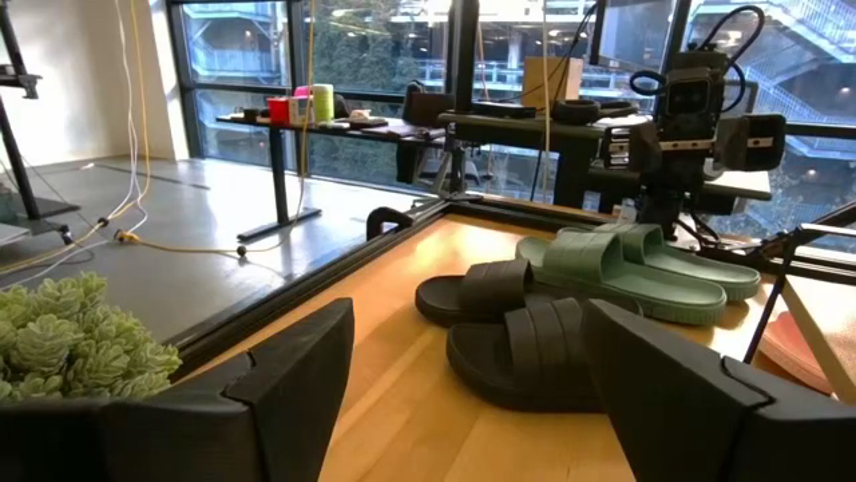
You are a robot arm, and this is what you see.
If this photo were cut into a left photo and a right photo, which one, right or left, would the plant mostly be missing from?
Right
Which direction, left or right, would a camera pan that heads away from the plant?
Right
